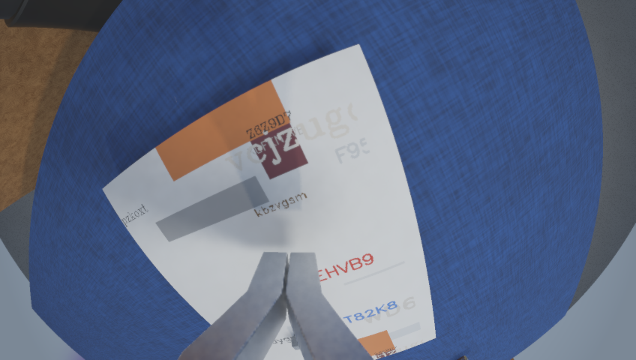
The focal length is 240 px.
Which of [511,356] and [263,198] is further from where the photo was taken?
[511,356]

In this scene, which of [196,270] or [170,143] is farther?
[196,270]

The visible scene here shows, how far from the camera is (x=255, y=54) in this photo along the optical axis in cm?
9.6

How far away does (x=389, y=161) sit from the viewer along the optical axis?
9.7cm

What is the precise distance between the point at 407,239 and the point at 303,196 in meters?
0.058

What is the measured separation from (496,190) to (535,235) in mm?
91

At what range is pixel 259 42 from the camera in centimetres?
9.4

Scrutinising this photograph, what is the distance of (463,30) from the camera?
9.1 cm

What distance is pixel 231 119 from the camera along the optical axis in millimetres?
89

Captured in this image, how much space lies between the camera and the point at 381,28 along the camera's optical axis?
9.3 centimetres

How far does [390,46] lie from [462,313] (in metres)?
0.232

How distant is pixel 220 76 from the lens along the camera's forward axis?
0.099 metres

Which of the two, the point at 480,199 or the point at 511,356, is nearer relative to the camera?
the point at 480,199

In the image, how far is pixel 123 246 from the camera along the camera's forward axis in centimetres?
13.5

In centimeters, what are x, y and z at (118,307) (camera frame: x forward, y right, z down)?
(16.7, -21.3, 13.6)

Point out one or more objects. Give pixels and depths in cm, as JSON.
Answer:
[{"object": "book", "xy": [288, 196], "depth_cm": 10.2}]

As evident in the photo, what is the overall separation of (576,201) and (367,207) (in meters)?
0.238

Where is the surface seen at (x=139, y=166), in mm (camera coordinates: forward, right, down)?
(94, -86, -6)
